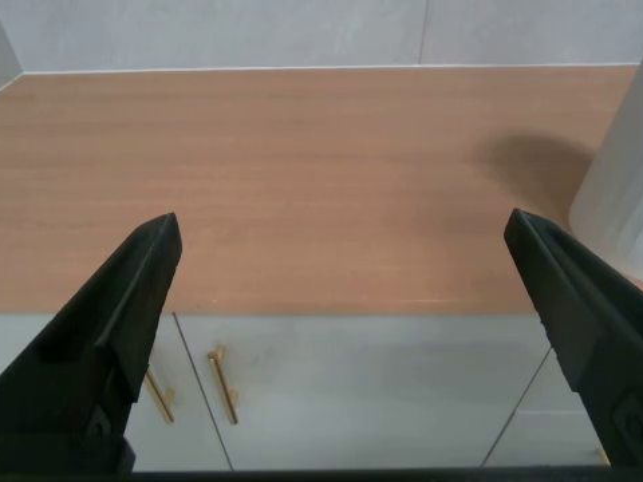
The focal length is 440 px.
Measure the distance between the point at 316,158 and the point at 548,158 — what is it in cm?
31.4

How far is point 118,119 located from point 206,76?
0.206m

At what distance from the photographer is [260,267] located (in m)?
0.446

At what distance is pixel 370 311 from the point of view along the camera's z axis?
41.0cm

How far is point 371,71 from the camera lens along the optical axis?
0.840 metres

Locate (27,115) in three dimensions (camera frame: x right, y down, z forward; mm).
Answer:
(-482, -205, 710)

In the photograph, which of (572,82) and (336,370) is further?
(572,82)

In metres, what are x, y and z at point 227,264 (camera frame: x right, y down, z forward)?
(-0.096, 0.024, 0.448)

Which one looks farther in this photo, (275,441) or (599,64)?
(599,64)

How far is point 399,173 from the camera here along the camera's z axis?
22.61 inches

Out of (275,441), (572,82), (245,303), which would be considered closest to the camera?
(245,303)

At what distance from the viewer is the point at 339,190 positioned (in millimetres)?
546

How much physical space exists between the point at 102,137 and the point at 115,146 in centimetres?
4.2

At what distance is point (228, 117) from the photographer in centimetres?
69.8

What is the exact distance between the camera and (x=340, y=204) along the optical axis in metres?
0.524

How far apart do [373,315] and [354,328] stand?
0.030 metres

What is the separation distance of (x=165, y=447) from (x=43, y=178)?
435 mm

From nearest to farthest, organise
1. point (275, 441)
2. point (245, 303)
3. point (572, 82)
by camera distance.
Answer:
1. point (245, 303)
2. point (275, 441)
3. point (572, 82)

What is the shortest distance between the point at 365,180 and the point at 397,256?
14.2cm

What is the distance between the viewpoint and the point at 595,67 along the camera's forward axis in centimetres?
85.7

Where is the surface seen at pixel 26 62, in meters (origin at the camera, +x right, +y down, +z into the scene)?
(-0.570, -0.345, 0.836)

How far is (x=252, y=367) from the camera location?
48.5cm

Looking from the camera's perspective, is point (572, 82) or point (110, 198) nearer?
point (110, 198)
